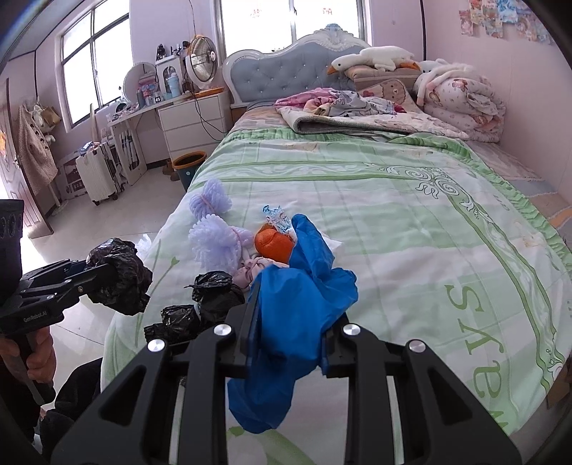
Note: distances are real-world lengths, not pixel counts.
The segment joining the point at x=274, y=161 and the point at x=391, y=96 has a length of 49.8 inches.
The range from the camera to the point at x=287, y=72 is 61.6 inches.
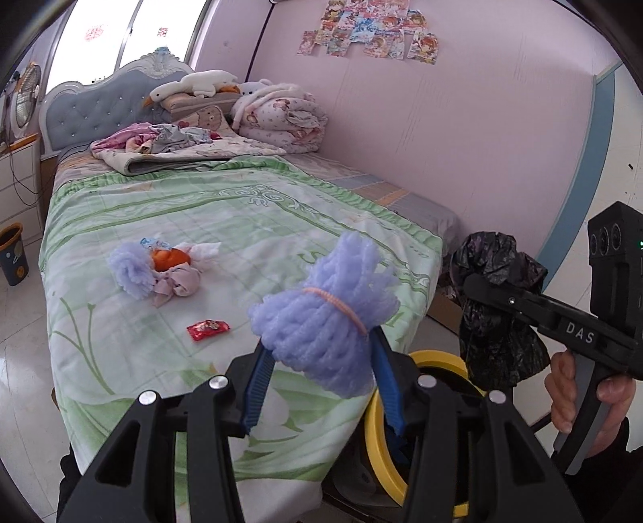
The segment joining the point at x=257, y=369 and the point at x=126, y=184 has a length of 31.4 inches.
The range from the camera to the point at x=157, y=151 is 30.6 inches.
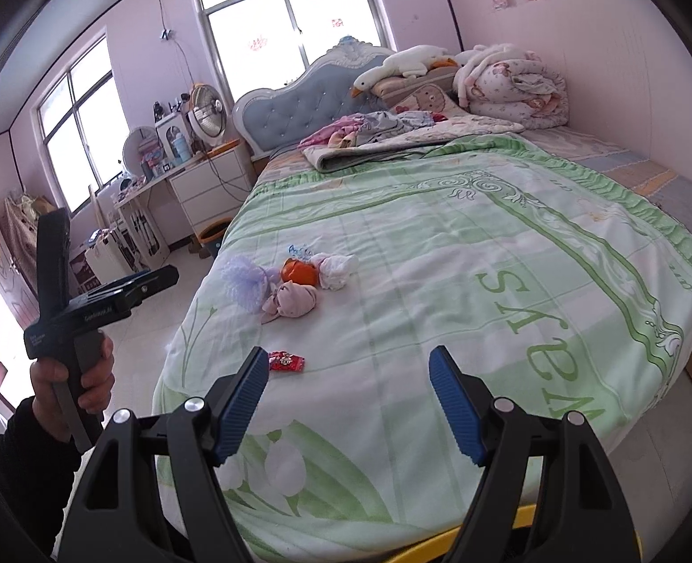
The segment joining the point at x=303, y=451 and the point at x=364, y=394 has a length of 2.9 inches.
The range from the camera to the point at x=303, y=451 is 7.9 inches.
